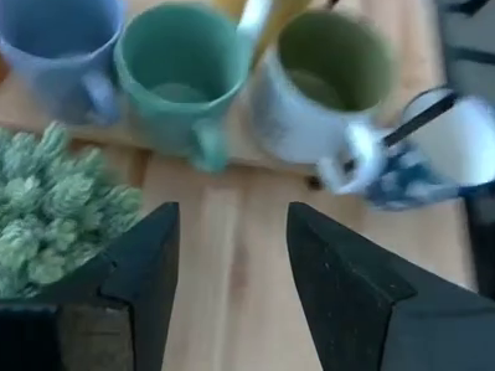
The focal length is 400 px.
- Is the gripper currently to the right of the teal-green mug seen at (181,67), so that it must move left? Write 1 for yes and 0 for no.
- 1
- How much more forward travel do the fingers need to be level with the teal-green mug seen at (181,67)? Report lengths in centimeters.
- 24.7 cm
